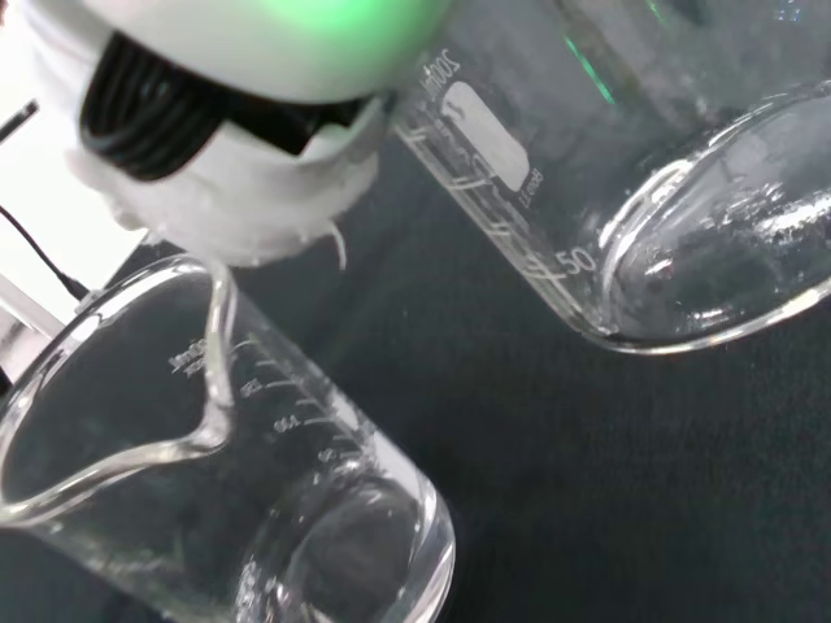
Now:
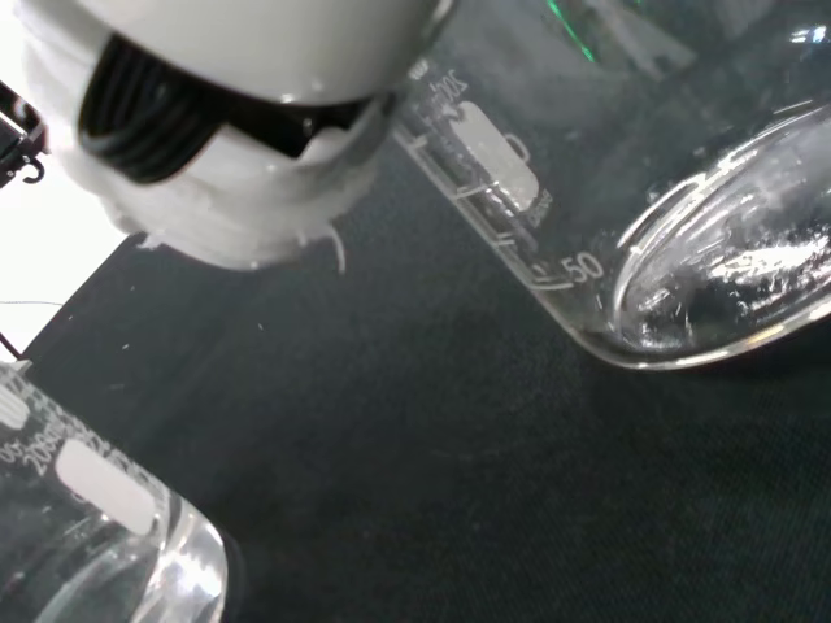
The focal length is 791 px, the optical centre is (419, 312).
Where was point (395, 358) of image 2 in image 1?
[555, 368]
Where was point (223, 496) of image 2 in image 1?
[417, 457]
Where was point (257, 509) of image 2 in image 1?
[455, 473]
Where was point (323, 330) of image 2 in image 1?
[474, 327]
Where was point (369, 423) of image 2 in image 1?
[544, 419]
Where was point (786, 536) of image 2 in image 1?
out of view
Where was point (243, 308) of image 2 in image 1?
[377, 287]
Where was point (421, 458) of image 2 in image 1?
[599, 454]
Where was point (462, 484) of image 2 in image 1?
[640, 479]
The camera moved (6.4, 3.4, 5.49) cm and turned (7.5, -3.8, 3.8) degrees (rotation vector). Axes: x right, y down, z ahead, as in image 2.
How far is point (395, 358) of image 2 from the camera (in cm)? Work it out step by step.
Match in image 1: (555, 368)
Lens distortion: small
With the camera's turn undone = (555, 368) rotated by (-7.5, 3.8, -3.8) degrees = (620, 464)
Disparity in x = 620 − 395 = 225 px
Pixels from centre = 620 − 419 = 201 px
Depth = (focal length × move right − pixels from centre × move ahead) ÷ disparity = (791 × 6.4 − 201 × 5.49) ÷ 225 = (5062.4 − 1103.49) ÷ 225 = 3958.91 ÷ 225 = 17.6 cm
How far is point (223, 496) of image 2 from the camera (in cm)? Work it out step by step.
Match in image 1: (417, 457)
Lens distortion: small
With the camera's turn undone = (417, 457) rotated by (-7.5, 3.8, -3.8) degrees = (484, 566)
Disparity in x = 484 − 223 = 261 px
Pixels from centre = 484 − 419 = 65 px
Depth = (focal length × move right − pixels from centre × move ahead) ÷ disparity = (791 × 6.4 − 65 × 5.49) ÷ 261 = (5062.4 − 356.85) ÷ 261 = 4705.55 ÷ 261 = 18.0 cm
